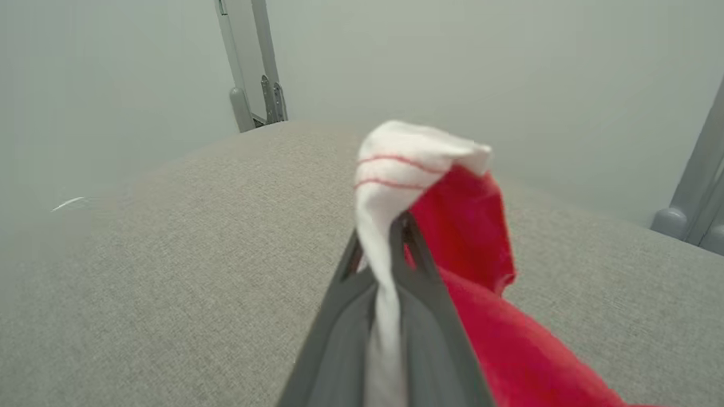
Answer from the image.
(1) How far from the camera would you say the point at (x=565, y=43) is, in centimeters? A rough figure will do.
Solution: around 55 centimeters
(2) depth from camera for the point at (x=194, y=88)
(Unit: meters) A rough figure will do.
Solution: around 0.99 meters
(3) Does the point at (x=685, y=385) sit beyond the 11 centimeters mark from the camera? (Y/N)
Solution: Y
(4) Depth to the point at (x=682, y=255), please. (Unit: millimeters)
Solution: around 298 millimeters
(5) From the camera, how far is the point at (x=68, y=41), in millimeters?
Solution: around 761 millimeters
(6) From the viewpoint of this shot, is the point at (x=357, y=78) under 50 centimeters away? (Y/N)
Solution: N
